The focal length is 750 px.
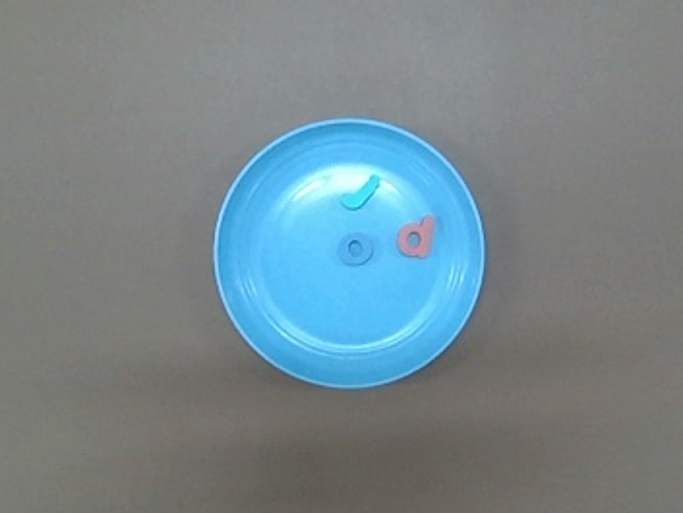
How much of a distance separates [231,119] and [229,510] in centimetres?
30.5

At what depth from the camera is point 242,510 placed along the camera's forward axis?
0.59 metres

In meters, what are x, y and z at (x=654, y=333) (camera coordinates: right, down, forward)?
(0.242, 0.060, 0.569)

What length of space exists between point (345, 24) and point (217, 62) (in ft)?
0.32

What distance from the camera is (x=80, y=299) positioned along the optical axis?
0.58 metres

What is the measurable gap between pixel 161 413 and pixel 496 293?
27.7 cm

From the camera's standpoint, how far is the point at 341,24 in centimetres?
55.9

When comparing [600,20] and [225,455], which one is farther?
[225,455]

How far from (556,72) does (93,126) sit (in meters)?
0.35

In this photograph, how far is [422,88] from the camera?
1.841ft

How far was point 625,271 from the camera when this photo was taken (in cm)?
56.7

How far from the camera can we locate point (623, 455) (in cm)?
57.8

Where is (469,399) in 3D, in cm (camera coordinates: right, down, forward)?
(10.0, 11.2, 57.8)

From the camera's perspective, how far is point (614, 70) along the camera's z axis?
555mm

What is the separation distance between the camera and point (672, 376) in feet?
1.88

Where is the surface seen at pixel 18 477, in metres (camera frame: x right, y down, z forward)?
(-0.257, 0.176, 0.596)

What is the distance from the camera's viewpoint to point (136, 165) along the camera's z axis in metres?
0.57

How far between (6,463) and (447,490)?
0.35 m

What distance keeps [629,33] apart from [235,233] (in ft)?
1.07
